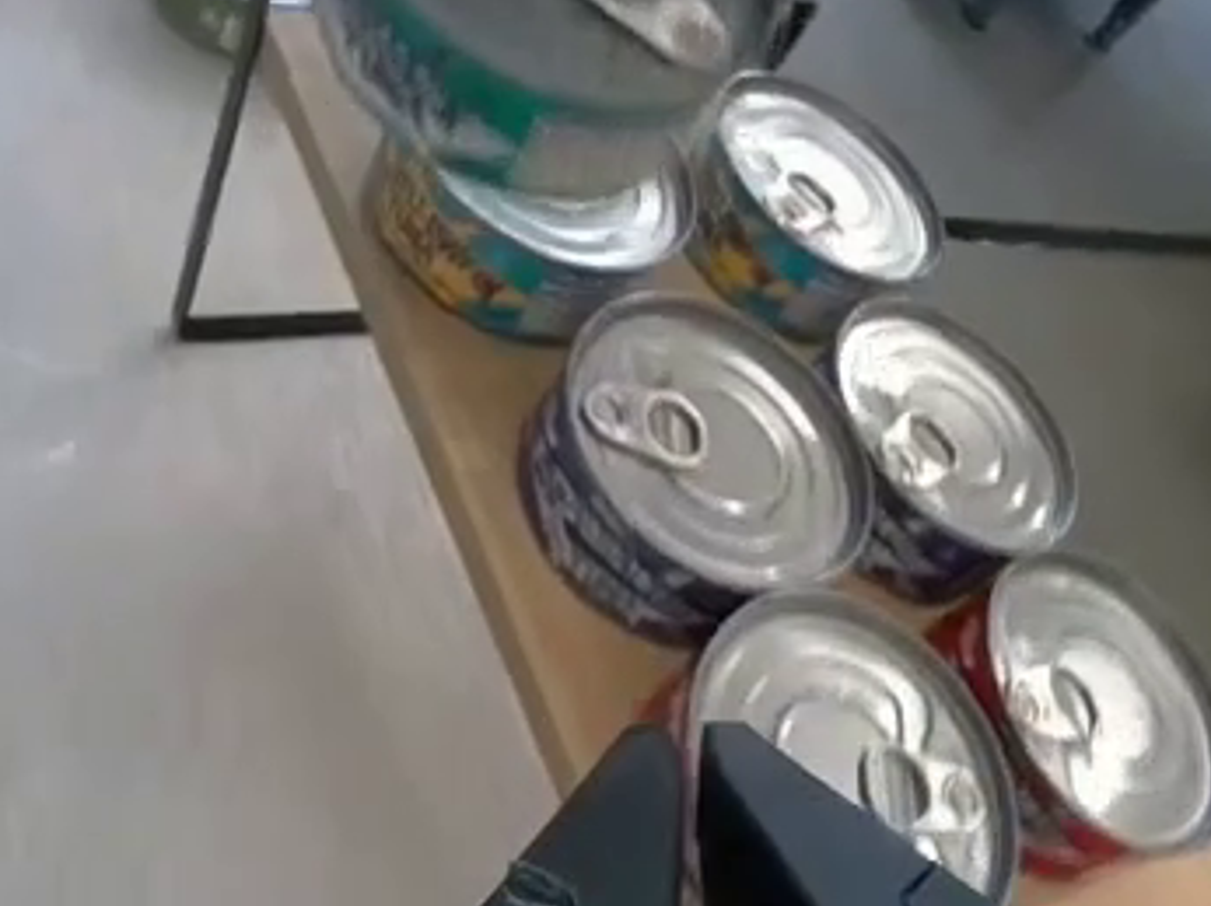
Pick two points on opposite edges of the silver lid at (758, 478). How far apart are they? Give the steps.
True size ≈ 8.6 cm
Edge pixels: (579, 339), (856, 554)
Apparent size = √((856 - 579)² + (554 - 339)²) = 351 px
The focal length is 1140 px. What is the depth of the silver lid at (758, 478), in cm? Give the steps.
Distance from the camera = focal length × true size / apparent size = 1140 × 8.6 / 351 = 27.9 cm
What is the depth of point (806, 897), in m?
0.072
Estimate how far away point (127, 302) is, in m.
0.434
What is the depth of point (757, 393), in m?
0.296
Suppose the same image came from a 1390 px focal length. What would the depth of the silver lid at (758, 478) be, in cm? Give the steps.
Distance from the camera = focal length × true size / apparent size = 1390 × 8.6 / 351 = 34.1 cm
